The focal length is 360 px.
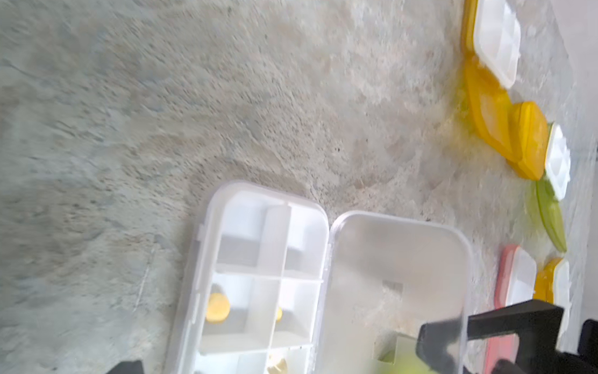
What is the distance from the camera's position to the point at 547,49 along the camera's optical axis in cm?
46.2

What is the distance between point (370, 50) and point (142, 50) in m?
0.133

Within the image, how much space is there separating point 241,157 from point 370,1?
0.127 meters

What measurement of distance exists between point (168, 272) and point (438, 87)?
22.7 cm

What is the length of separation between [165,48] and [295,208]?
8.5 centimetres

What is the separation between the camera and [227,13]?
0.150 meters

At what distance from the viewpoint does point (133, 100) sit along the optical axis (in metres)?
0.127

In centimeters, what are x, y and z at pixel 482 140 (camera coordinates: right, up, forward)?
(16.9, 4.0, 32.4)

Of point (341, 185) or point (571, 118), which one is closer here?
point (341, 185)

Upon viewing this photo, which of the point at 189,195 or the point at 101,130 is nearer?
the point at 101,130

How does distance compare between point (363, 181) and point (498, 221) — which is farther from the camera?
point (498, 221)

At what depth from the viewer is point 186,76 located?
139 mm

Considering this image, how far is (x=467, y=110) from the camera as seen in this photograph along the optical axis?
0.303 metres

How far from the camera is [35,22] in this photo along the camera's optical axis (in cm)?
10.9

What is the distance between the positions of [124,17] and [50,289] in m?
0.086

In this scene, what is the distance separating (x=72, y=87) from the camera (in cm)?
11.6

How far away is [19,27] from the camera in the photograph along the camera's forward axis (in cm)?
10.6

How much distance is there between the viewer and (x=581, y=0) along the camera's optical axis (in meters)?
0.481

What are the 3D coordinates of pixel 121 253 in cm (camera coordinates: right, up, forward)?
(-6.1, -2.1, 12.7)

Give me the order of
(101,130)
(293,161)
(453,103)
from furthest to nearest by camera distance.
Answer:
1. (453,103)
2. (293,161)
3. (101,130)

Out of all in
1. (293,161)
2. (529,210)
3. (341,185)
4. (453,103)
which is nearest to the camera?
(293,161)

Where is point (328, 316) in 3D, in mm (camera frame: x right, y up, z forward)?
(16, -64, 194)

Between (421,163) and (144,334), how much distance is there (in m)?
0.196
